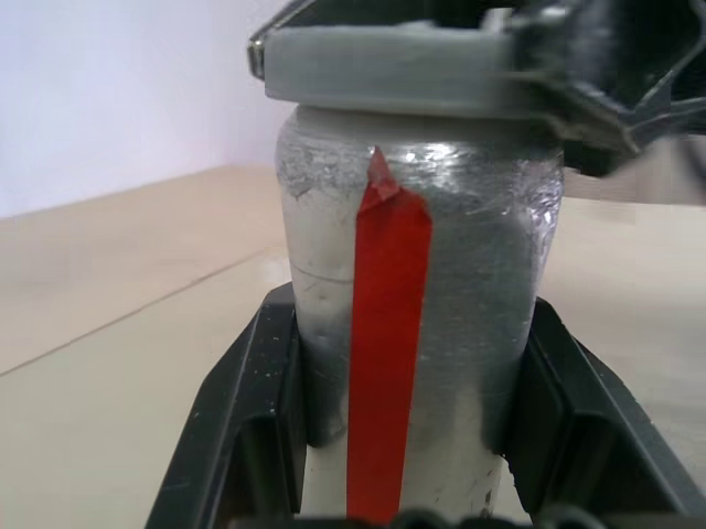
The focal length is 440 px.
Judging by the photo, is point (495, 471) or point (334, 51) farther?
point (495, 471)

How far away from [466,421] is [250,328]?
0.038 meters

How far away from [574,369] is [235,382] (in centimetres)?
4.9

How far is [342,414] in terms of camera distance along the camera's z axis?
71mm

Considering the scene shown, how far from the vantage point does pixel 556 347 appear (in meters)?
0.067

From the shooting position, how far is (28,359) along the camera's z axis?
0.264 metres

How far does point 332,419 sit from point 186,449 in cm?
2.4

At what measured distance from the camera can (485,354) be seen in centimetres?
6.4

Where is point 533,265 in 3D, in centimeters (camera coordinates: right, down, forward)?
(2.6, 0.0, 6.2)

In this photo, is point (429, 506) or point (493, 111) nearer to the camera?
point (493, 111)

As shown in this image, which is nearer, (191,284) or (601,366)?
(601,366)

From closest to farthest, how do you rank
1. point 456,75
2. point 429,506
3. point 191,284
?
point 456,75 < point 429,506 < point 191,284

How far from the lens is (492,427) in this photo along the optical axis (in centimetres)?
7.2

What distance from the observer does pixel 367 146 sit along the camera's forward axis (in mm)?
57

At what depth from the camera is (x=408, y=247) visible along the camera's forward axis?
0.186 feet

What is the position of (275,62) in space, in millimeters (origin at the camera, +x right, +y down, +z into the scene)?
(-11, -28, 59)

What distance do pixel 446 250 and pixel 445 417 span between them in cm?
2.7

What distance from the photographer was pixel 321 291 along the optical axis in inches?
2.50

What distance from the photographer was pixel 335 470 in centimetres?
7.7

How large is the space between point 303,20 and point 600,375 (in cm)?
6.7

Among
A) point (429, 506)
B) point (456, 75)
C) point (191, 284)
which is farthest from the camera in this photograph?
point (191, 284)

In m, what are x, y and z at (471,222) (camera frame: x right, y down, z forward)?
(0.015, -0.006, 0.056)
